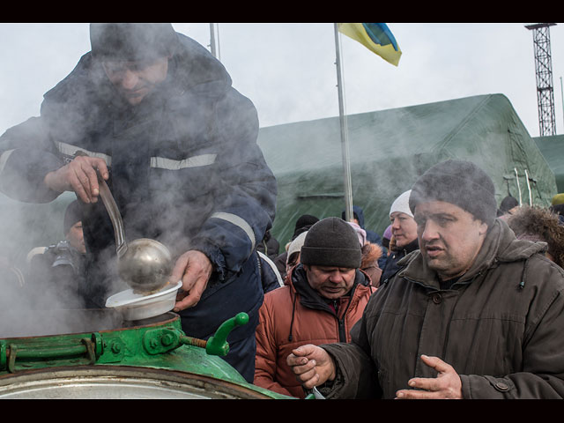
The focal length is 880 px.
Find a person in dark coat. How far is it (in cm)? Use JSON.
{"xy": [59, 267], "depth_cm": 444.9}
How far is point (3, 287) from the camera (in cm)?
374.2
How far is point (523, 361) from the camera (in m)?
3.708
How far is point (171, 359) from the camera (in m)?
3.175
